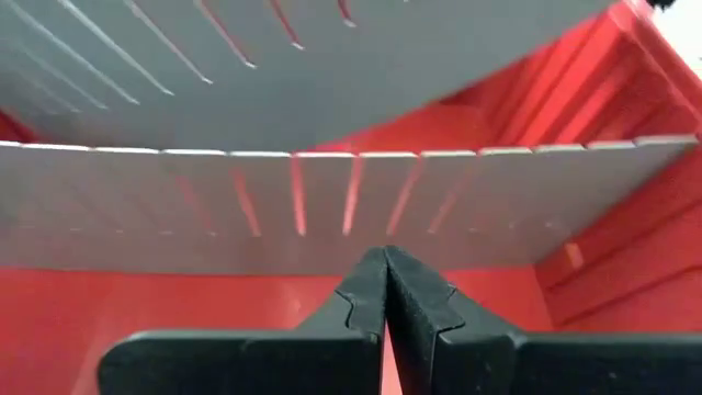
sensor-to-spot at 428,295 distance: 7.1 cm
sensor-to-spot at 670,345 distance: 3.4 cm
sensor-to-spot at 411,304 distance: 7.2 cm
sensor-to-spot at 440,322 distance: 6.1 cm
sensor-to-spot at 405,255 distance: 9.6 cm
